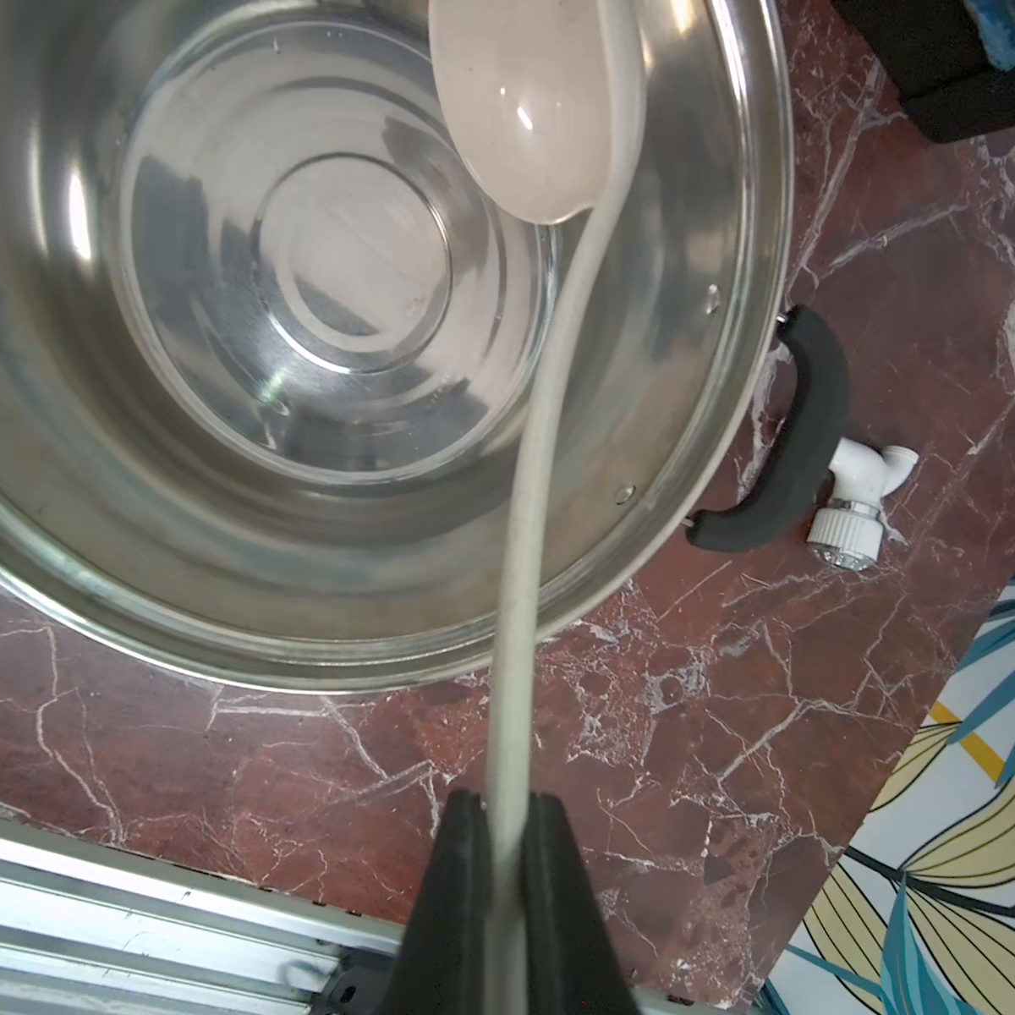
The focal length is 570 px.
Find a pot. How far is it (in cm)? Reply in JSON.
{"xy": [152, 293], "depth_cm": 23.4}
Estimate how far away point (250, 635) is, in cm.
17.2
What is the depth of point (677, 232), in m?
0.210
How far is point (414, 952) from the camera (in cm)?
6.4
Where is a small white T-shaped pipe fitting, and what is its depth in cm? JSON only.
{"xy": [869, 474], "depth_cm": 35.2}
